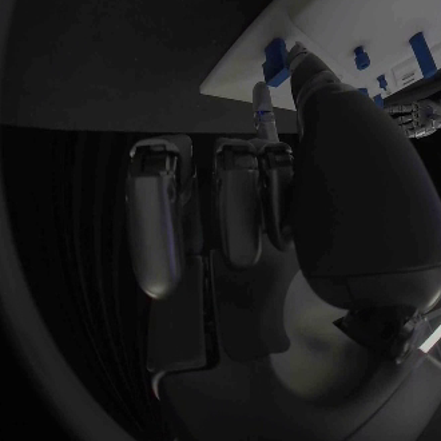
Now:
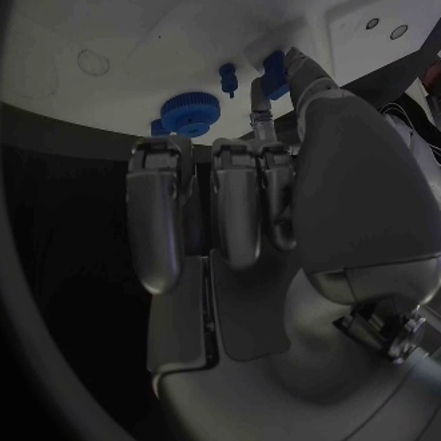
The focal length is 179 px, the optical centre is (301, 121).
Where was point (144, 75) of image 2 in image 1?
[348, 83]
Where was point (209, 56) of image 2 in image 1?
[378, 73]
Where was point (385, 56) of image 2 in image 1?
out of view
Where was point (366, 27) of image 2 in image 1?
out of view
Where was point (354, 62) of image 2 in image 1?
[437, 64]
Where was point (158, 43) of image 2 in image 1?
[365, 71]
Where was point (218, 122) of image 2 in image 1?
hidden
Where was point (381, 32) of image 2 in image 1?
out of view
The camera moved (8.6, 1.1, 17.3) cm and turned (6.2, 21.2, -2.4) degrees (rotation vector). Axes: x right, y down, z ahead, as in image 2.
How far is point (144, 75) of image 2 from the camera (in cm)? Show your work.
Match in image 1: (348, 83)
Lens distortion: too large to triangulate
Estimated depth: about 9.9 cm
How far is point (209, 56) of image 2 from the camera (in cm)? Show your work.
Match in image 1: (378, 73)
Lens distortion: too large to triangulate
Estimated depth: about 11.9 cm
